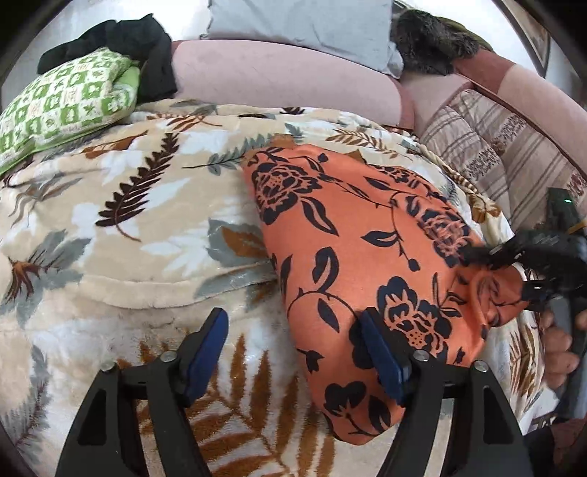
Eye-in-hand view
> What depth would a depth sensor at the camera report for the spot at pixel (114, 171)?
22.6 centimeters.
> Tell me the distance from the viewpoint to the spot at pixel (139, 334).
12.3 centimeters.
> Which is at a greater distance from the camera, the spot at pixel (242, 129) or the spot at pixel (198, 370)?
The spot at pixel (242, 129).
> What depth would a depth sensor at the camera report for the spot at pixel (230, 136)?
31.6 centimeters.
